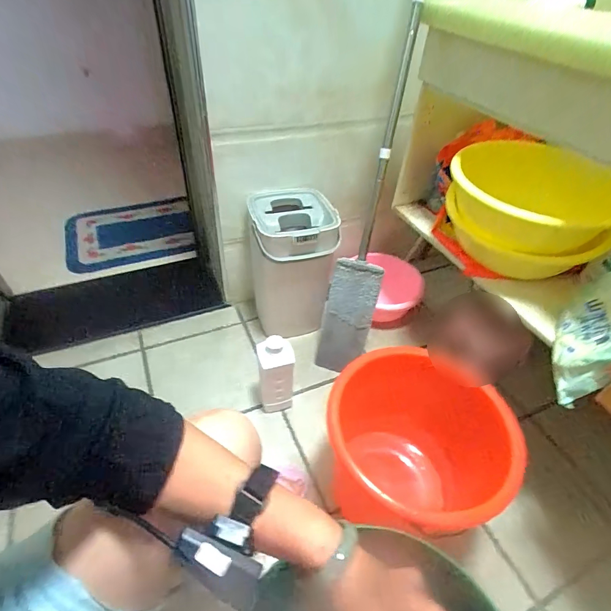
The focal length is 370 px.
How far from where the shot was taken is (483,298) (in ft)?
3.706

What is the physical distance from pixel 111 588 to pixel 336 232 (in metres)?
0.768

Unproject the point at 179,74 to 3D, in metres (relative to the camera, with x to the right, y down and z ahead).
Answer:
(-0.387, -0.708, 1.144)

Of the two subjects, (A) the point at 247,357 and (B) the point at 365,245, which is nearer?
(B) the point at 365,245

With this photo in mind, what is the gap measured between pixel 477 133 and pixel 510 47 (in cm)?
18.3

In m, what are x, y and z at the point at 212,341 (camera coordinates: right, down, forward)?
(-0.286, 0.112, 1.145)

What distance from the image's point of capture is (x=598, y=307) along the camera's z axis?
0.648 m

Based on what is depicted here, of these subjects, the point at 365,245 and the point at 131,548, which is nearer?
the point at 131,548

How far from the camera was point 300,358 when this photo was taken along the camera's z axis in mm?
1132

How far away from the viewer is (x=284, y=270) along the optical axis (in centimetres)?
111.3

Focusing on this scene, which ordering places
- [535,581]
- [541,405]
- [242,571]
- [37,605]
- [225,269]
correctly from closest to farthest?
[242,571], [37,605], [535,581], [541,405], [225,269]

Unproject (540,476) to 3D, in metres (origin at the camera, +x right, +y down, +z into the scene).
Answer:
(0.598, 0.436, 0.951)

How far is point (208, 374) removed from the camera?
116.2 cm

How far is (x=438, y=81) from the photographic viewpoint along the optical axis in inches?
32.44

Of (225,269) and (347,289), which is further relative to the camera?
(225,269)

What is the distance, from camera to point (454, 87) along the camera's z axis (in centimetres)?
84.1

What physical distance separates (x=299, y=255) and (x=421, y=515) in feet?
1.938

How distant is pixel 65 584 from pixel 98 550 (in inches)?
1.44

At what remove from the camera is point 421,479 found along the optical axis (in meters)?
0.830

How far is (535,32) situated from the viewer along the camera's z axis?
2.424ft

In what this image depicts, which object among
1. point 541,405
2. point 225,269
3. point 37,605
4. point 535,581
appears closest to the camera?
point 37,605

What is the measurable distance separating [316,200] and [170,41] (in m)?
0.643

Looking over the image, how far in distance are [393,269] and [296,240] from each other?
0.513m
